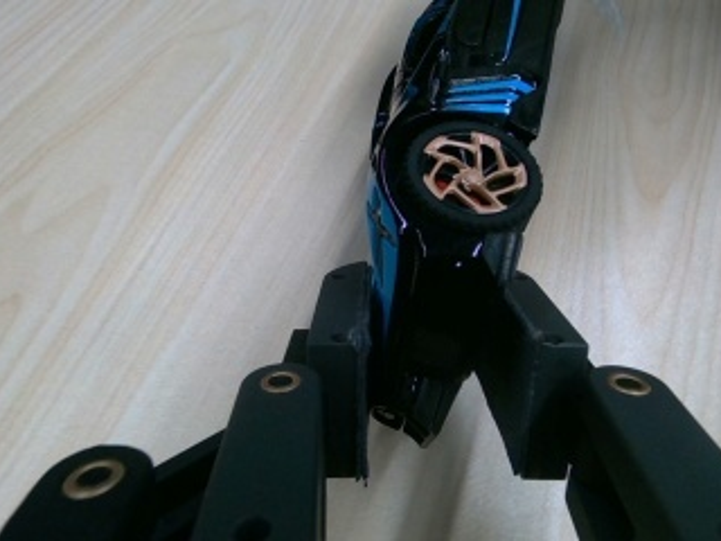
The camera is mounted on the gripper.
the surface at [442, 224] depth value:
7.6 cm
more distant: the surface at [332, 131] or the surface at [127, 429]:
the surface at [332, 131]
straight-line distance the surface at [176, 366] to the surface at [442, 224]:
8.9 cm
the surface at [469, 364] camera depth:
8.7 cm
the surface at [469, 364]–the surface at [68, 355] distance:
10.9 cm
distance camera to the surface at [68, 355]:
13.4 cm
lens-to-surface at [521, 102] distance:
9.5 cm
